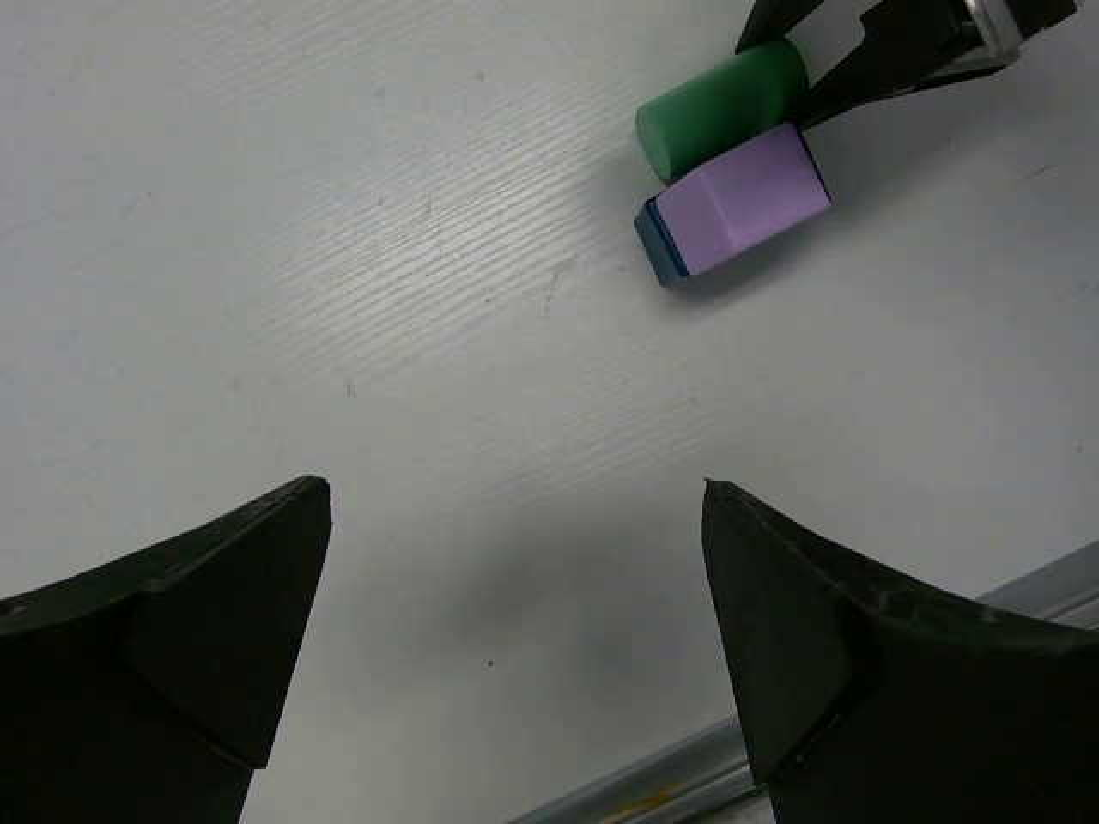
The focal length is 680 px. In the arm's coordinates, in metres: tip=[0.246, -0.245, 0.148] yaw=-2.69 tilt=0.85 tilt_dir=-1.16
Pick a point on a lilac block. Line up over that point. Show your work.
Lilac block: at (752, 193)
Spot straight below the gripper: (512, 446)
Error right in the picture: about 0.075 m
Error up in the picture: about 0.085 m
Picture right, in the arm's axes = (cos(yaw), sin(yaw)) = (cos(-2.69), sin(-2.69)) = (-0.900, -0.436)
Picture up, in the arm's axes = (-sin(yaw), cos(yaw)) = (0.436, -0.900)
Move = error right * picture right + error up * picture up = 0.075 * (-0.900, -0.436) + 0.085 * (0.436, -0.900) = (-0.030, -0.109) m
Target = tip + move = (0.246, -0.245) + (-0.030, -0.109) = (0.216, -0.354) m
Distance to move = sqrt((-0.030)^2 + (-0.109)^2) = 0.113 m
Already lined up (within 0.02 m)? 0.113 >= 0.02, so no
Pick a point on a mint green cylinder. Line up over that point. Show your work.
Mint green cylinder: at (746, 95)
Spot straight below the gripper: (512, 446)
Error right in the picture: about 0.086 m
Error up in the picture: about 0.131 m
Picture right, in the arm's axes = (cos(yaw), sin(yaw)) = (cos(-2.69), sin(-2.69)) = (-0.900, -0.436)
Picture up, in the arm's axes = (-sin(yaw), cos(yaw)) = (0.436, -0.900)
Move = error right * picture right + error up * picture up = 0.086 * (-0.900, -0.436) + 0.131 * (0.436, -0.900) = (-0.020, -0.155) m
Target = tip + move = (0.246, -0.245) + (-0.020, -0.155) = (0.226, -0.400) m
Distance to move = sqrt((-0.020)^2 + (-0.155)^2) = 0.156 m
Already lined up (within 0.02 m)? 0.156 >= 0.02, so no
